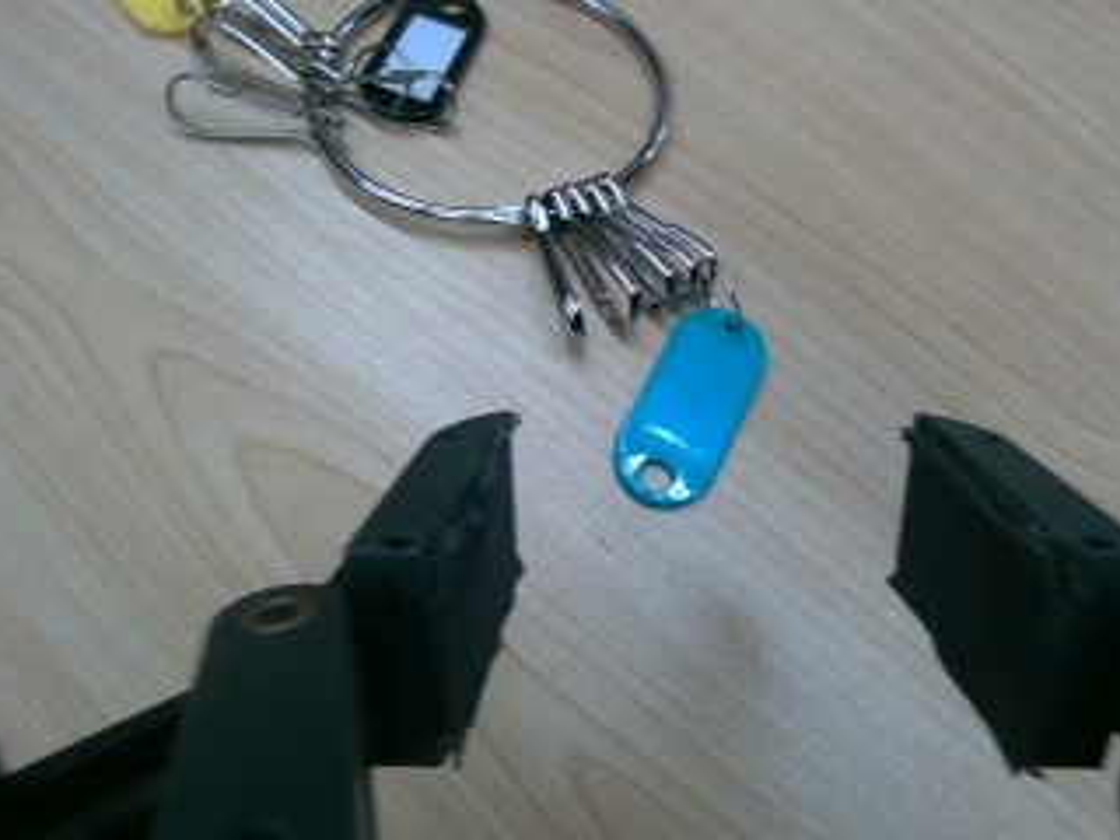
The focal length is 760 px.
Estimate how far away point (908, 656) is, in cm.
14.9
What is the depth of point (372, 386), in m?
0.16
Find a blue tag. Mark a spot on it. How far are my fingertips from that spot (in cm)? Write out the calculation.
Where the fingertips would meet: at (706, 463), depth ≈ 11.2 cm
Blue tag: at (691, 411), depth ≈ 15.9 cm
Ahead = object depth − fingertip depth = 15.9 − 11.2 = 4.7 cm
Right of the fingertips ≈ 0.1 cm
Down from the fingertips ≈ -0.8 cm
Distance = √(ahead² + right² + down²) = √(4.7² + 0.1² + (-0.8)²) = 4.8 cm
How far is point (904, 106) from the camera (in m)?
0.20
